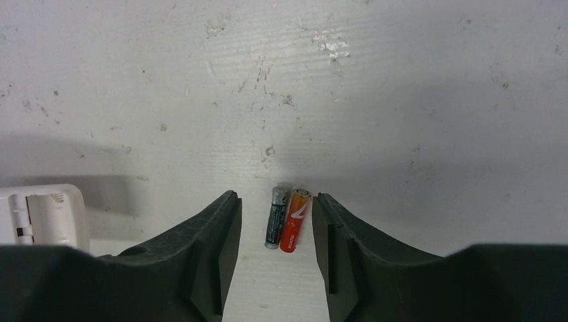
Distance between end-effector fingertips and the red-orange battery at pixel (x=301, y=196) (inches)?

About 1.3 in.

